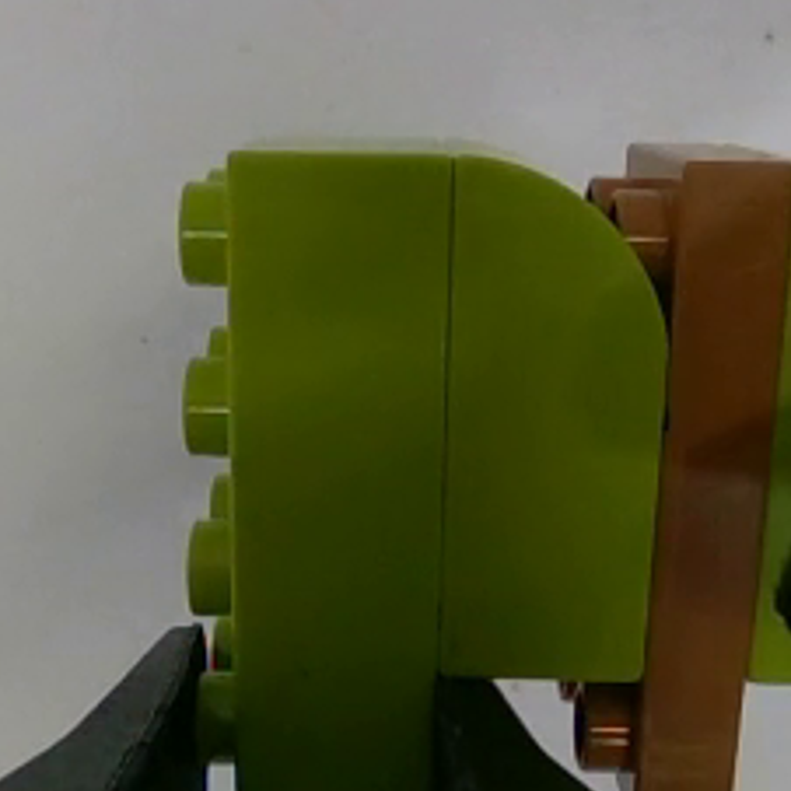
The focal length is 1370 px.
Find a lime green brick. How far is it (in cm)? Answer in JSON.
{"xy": [554, 309], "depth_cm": 11.5}
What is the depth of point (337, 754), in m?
0.127
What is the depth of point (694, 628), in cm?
12.3
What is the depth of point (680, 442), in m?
0.118
